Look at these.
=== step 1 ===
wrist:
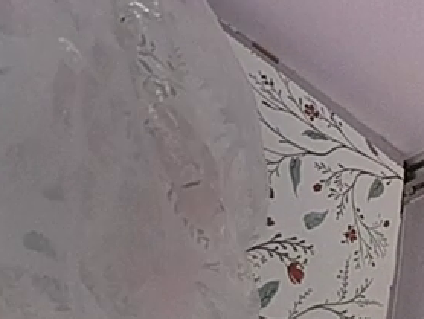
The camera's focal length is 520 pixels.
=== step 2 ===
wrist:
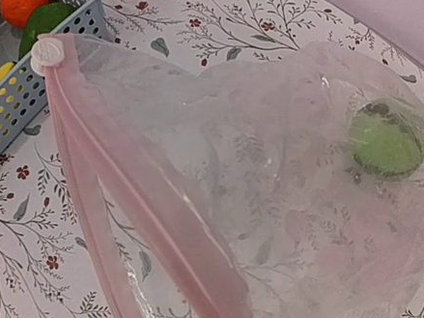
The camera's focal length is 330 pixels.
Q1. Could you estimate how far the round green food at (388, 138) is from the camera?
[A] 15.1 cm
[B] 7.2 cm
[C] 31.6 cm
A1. [C] 31.6 cm

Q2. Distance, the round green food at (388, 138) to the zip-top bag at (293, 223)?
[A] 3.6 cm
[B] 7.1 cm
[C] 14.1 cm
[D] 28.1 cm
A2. [C] 14.1 cm

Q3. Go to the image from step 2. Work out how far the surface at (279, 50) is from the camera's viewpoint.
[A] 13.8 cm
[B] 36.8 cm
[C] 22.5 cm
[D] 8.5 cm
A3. [B] 36.8 cm

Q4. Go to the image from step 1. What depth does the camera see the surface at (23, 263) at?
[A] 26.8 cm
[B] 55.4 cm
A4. [A] 26.8 cm

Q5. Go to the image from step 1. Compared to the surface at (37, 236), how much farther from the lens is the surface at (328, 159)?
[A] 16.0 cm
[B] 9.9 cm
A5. [A] 16.0 cm

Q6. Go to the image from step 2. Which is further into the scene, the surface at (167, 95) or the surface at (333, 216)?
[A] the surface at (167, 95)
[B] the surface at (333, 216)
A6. [A] the surface at (167, 95)

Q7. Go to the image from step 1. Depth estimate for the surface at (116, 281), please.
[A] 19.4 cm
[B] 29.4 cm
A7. [B] 29.4 cm

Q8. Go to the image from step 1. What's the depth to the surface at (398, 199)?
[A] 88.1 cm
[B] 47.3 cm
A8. [B] 47.3 cm

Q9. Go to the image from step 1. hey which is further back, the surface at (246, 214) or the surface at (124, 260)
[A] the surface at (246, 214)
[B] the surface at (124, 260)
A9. [A] the surface at (246, 214)

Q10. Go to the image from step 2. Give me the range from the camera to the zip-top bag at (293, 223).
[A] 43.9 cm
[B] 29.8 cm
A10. [B] 29.8 cm

